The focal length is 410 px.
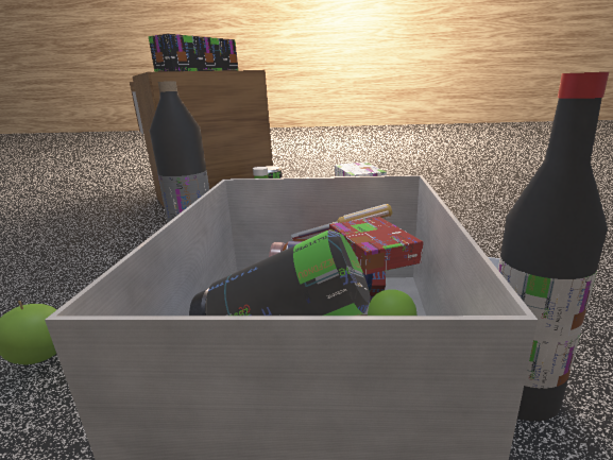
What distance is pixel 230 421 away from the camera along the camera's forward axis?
10.78 inches

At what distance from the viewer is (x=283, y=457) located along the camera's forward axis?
0.281 metres

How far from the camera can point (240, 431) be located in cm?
27.6

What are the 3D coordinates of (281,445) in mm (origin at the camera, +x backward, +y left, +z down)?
(-277, 18, 153)

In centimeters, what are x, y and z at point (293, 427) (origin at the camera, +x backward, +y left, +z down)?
(-27.1, 0.9, 13.6)

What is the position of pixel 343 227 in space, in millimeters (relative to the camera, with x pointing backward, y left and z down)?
(-467, -43, -2)

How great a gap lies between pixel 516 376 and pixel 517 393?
14 millimetres

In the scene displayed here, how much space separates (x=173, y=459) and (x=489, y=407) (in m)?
0.227

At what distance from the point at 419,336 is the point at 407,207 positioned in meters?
0.400

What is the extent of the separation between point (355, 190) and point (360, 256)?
21.8 centimetres

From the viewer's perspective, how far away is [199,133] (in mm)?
760

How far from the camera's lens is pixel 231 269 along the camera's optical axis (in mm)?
644

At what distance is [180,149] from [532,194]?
58.8 centimetres

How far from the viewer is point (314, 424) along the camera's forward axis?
26.8 cm

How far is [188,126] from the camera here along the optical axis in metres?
0.737

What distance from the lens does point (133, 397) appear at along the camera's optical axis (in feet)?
0.899

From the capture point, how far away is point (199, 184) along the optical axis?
0.769 meters

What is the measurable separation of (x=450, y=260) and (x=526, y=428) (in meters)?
0.171
